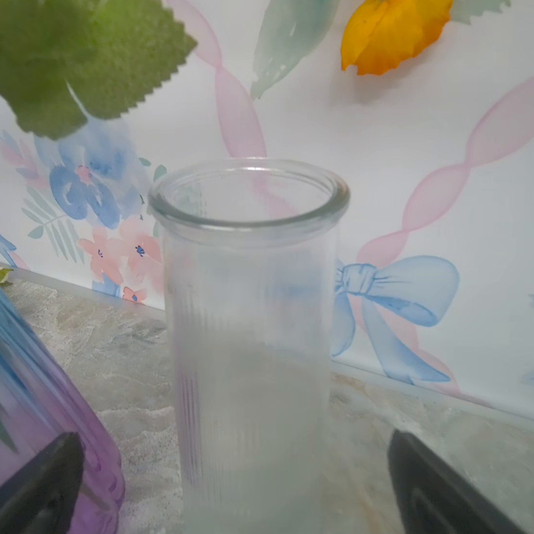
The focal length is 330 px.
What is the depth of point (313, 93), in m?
0.24
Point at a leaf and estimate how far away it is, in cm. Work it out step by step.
Location: (301, 11)
Opposite edges: (262, 24), (318, 43)
Size in pixels = √((318 - 262)² + (43 - 24)²) = 59 px
True size ≈ 4.3 cm
Distance from the camera = focal length · true size / size in pixels = 330 · 4.3 / 59 = 24.1 cm
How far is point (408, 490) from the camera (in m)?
0.09
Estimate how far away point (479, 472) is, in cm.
22.4
